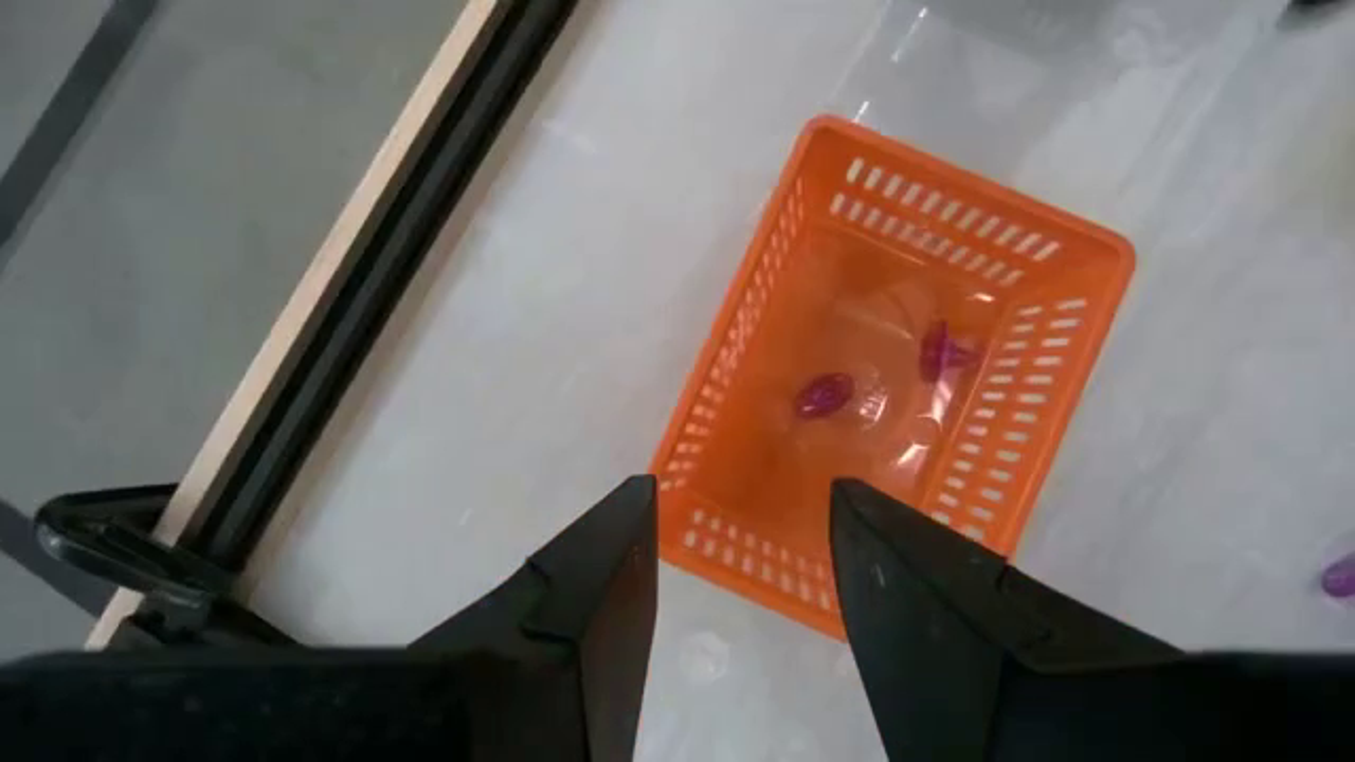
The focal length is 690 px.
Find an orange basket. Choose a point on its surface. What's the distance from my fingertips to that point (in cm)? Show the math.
Where the fingertips would meet: pixel (747, 508), depth ≈ 11.0 cm
Orange basket: pixel (911, 267), depth ≈ 27.0 cm
Ahead = object depth − fingertip depth = 27.0 − 11.0 = 16.0 cm
Right of the fingertips ≈ 8.0 cm
Down from the fingertips ≈ -6.7 cm
Total distance = √(ahead² + right² + down²) = √(16.0² + 8.0² + (-6.7)²) = 19.1 cm
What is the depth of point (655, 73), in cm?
28.5
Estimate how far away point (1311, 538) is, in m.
0.26
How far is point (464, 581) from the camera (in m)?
0.28
